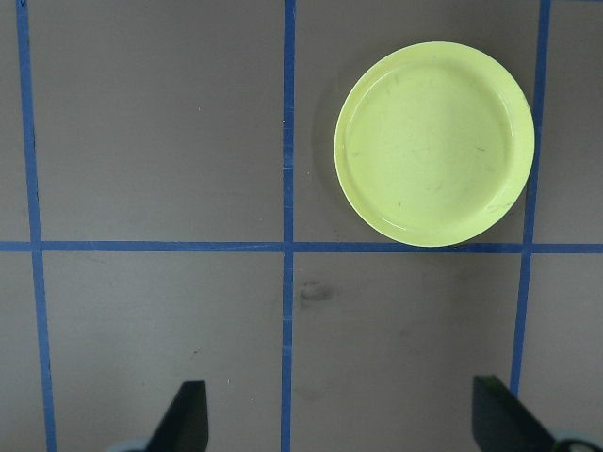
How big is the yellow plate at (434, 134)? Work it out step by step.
Actual span: about 18.6 cm
Edges: (434, 42), (434, 246)
Apparent span = 246 - 42 = 204 px
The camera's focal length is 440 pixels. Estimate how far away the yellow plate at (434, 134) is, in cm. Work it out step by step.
Depth = focal length * actual span / apparent span = 440 * 18.6 / 204 = 40.1 cm
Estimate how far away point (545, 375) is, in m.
0.46
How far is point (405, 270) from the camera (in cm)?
43.5
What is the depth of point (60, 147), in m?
0.41
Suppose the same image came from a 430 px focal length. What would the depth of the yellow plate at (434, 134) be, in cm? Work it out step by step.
Depth = focal length * actual span / apparent span = 430 * 18.6 / 204 = 39.2 cm
